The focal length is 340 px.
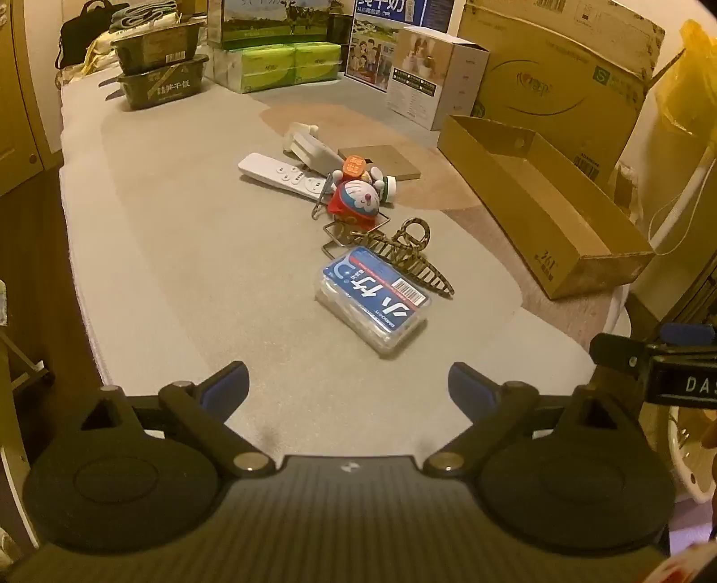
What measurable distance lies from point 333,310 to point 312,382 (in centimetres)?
6.5

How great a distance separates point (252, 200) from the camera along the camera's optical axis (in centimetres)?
36.0

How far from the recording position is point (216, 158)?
414mm

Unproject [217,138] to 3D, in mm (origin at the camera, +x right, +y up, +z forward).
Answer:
(-204, 225, 454)

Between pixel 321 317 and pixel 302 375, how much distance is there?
0.05m

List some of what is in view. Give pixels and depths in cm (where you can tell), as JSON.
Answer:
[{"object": "open shallow cardboard box", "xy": [578, 255], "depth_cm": 27.4}, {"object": "small white bottle", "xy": [389, 189]}, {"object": "white case", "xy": [309, 148], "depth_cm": 35.7}, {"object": "white remote", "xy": [282, 175], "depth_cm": 37.2}, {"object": "blue label", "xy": [373, 302], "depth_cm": 25.1}, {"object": "wire holder", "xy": [344, 235]}]

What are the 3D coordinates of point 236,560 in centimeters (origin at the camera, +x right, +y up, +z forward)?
(-1.7, -4.1, 3.5)

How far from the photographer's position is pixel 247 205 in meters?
0.35

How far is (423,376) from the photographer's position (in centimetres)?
25.0

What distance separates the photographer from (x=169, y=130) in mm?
466

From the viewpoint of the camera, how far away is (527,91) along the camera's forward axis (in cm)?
49.3

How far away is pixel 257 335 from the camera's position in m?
0.25

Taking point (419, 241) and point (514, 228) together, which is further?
point (514, 228)

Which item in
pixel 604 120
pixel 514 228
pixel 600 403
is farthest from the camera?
pixel 604 120

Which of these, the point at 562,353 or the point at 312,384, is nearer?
the point at 312,384

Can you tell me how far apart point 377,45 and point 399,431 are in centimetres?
78.3

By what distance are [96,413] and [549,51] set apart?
714 millimetres

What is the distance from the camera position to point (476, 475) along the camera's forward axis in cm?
5.6
